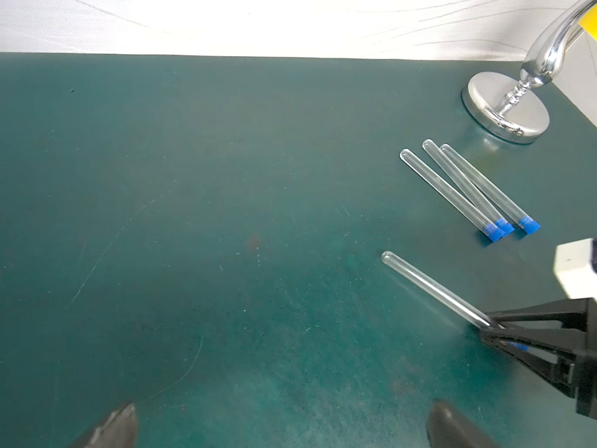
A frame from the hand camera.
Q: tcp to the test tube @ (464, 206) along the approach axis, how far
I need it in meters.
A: 0.313 m
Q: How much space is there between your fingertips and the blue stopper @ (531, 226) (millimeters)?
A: 445 mm
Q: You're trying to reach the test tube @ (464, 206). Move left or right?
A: right
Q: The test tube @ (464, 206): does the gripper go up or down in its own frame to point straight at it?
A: down
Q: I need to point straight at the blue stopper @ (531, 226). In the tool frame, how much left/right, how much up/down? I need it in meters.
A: 0.329 m right; 0.057 m down
